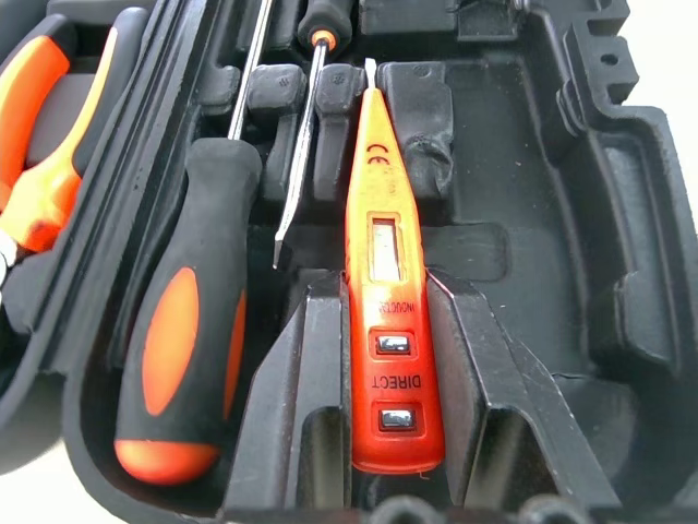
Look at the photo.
### Before I do anything, I need to know how wide the orange tester screwdriver at pixel (396,406) is. (in millimeters) A rough figure will do. Answer in a sentence.
The breadth of the orange tester screwdriver at pixel (396,406) is about 16 mm.

### what depth is the orange tester screwdriver at pixel (396,406) at
(in millimeters) A rough figure will do. Answer in a sentence.
The depth at the orange tester screwdriver at pixel (396,406) is 77 mm.

